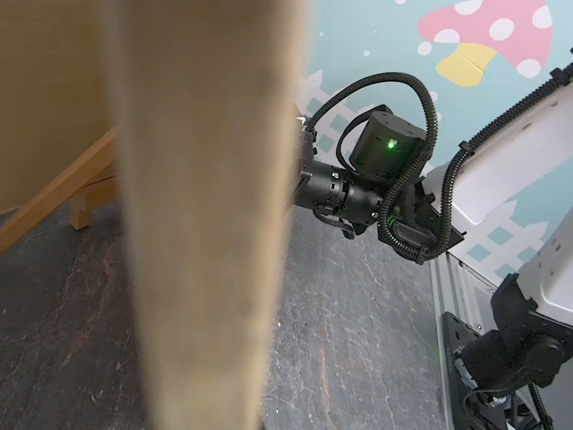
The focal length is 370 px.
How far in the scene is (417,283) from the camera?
646 mm

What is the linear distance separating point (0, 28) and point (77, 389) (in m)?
0.254

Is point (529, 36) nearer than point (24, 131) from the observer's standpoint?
No

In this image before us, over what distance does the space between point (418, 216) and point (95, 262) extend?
0.343 m

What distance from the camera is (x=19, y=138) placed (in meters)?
0.239

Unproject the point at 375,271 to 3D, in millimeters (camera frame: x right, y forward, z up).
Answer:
(124, 599, -75)

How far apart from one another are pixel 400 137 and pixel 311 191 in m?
0.106

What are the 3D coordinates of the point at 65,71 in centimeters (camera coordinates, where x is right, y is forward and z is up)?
(-17.7, 25.5, 10.8)

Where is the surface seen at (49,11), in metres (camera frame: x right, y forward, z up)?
(-0.176, 0.230, 0.143)

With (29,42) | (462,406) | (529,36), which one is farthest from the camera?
(529,36)

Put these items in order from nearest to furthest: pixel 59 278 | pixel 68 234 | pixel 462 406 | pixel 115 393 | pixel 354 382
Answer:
1. pixel 115 393
2. pixel 59 278
3. pixel 68 234
4. pixel 354 382
5. pixel 462 406

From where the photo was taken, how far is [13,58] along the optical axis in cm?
21.8

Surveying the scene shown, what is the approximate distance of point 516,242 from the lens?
0.782m

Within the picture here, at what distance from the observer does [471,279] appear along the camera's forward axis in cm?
76.7

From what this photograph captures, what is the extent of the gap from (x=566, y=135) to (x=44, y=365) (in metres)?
0.456

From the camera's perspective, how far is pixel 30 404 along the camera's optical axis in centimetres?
23.7

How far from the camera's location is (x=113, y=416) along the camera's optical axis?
0.878 feet

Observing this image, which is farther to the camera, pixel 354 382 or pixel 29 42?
pixel 354 382

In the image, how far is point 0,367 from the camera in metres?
0.236

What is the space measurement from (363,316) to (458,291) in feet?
0.853

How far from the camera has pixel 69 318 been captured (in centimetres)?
28.6

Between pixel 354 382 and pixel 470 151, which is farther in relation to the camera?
pixel 354 382

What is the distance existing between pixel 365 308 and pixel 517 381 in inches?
6.30
